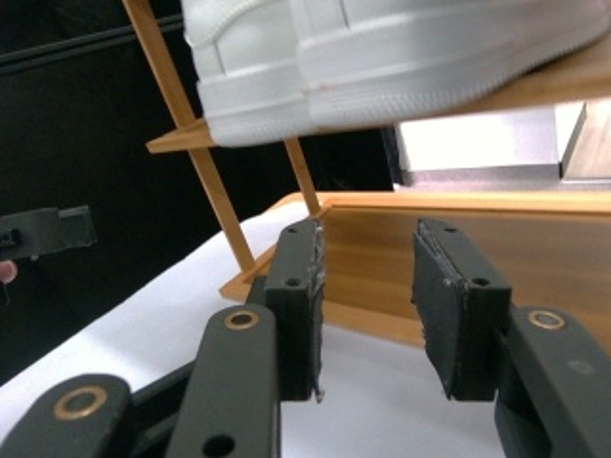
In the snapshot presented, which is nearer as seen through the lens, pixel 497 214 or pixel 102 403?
pixel 102 403

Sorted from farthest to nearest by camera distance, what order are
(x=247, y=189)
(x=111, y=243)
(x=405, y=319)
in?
1. (x=247, y=189)
2. (x=111, y=243)
3. (x=405, y=319)

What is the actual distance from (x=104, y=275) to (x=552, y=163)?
183.8cm

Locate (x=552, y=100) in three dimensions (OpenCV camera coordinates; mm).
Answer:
(111, -58, 178)

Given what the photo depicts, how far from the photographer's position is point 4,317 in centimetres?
115.8

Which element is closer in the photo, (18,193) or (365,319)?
(365,319)

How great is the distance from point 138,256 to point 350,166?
109.9cm

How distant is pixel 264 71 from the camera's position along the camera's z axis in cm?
21.2

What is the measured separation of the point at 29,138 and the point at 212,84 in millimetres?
1172

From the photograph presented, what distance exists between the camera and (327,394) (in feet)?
1.026

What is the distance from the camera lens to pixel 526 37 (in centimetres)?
18.7

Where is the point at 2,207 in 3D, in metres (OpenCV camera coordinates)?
(-0.789, -0.058, 1.135)

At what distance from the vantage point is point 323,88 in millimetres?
201

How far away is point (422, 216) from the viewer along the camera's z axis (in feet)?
1.604

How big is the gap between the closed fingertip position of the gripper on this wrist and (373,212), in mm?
433

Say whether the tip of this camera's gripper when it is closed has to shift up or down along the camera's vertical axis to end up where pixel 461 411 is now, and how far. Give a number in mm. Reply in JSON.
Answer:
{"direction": "down", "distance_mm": 112}

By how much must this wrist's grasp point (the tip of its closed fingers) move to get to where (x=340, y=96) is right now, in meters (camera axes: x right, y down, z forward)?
(0.001, -0.070, 0.085)

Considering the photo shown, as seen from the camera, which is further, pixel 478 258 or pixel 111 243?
pixel 111 243

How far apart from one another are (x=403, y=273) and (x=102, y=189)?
115.7 centimetres

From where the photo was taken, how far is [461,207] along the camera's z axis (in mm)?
474

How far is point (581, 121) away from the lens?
6.736 ft

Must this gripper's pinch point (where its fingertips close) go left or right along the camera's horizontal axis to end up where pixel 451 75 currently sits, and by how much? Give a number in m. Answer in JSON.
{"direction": "right", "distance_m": 0.046}

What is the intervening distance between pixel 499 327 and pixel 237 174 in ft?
5.025

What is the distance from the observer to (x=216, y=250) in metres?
0.603

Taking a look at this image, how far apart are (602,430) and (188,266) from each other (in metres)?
0.578

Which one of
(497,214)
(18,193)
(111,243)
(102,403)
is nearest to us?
(102,403)

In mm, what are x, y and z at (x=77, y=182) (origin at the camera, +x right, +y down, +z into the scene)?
(-661, -136, 1250)
